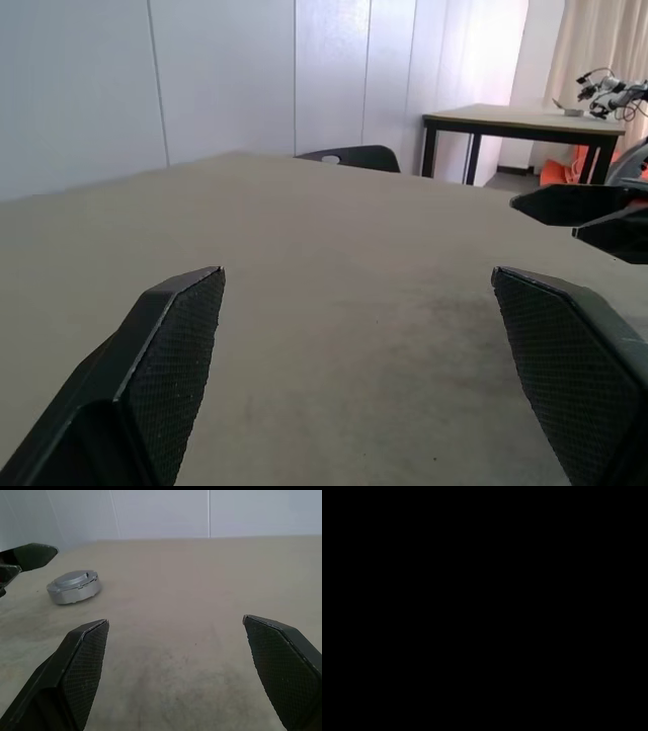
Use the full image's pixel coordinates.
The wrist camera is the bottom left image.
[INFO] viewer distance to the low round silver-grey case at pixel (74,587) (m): 0.316
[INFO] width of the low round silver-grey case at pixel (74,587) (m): 0.082
